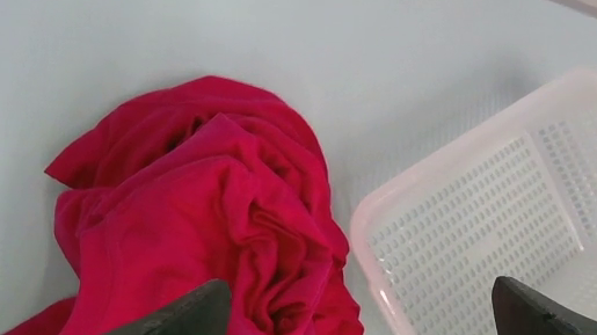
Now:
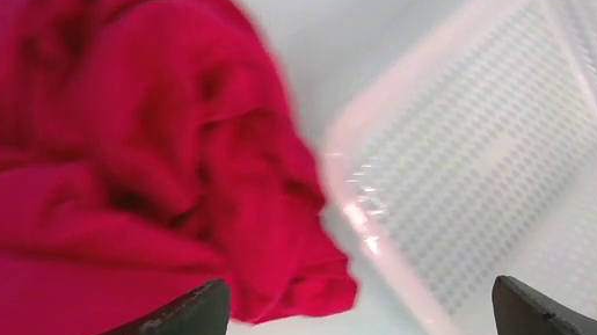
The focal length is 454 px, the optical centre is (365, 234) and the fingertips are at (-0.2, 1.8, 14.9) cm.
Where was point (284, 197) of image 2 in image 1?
[314, 253]
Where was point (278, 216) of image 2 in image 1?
[312, 263]
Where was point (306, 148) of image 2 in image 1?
[336, 224]
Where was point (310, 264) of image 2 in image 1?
[328, 305]
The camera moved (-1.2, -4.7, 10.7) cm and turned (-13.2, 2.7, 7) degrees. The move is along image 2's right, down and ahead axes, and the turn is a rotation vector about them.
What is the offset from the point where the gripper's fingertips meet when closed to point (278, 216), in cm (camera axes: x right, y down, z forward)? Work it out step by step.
Match in image 1: (312, 263)
Lens distortion: small
With the camera's turn undone = (312, 263) rotated by (13.2, -2.7, -7) degrees = (287, 165)
Disparity in y = 165 - 216 = -51 px
Pixels from centre = 165 - 234 = -69 px
Depth = (focal length × move down - pixels from centre × move ahead) / disparity = (454 × (-4.7) - (-69) × 10.7) / (-51) = (-2133.8 - (-738.3)) / (-51) = -1395.5 / (-51) = 27.4 cm
Right of the camera = (x - centre x) × depth / focal length = (278 - 365) × 27.4 / 454 = -5.3 cm
Down from the camera = (y - centre y) × depth / focal length = (216 - 234) × 27.4 / 454 = -1.1 cm
Offset = (right, down, depth) - fingertips = (-5.3, -1.1, 27.4) - (-0.2, 1.8, 14.9) = (-5.1, -2.9, 12.5) cm
Would the fingertips close on that exact spot? no
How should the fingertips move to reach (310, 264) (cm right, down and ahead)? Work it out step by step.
Match in image 1: (328, 305)
Lens distortion: small
With the camera's turn undone = (328, 305) rotated by (13.2, -2.7, -7) degrees = (309, 205)
Disparity in y = 205 - 264 = -59 px
Pixels from centre = 205 - 234 = -29 px
Depth = (focal length × move down - pixels from centre × move ahead) / disparity = (454 × (-4.7) - (-29) × 10.7) / (-59) = (-2133.8 - (-310.3)) / (-59) = -1823.5 / (-59) = 30.9 cm
Right of the camera = (x - centre x) × depth / focal length = (310 - 365) × 30.9 / 454 = -3.7 cm
Down from the camera = (y - centre y) × depth / focal length = (264 - 234) × 30.9 / 454 = 2.0 cm
Offset = (right, down, depth) - fingertips = (-3.7, 2.0, 30.9) - (-0.2, 1.8, 14.9) = (-3.5, 0.2, 16.0) cm
Would the fingertips close on that exact spot? no
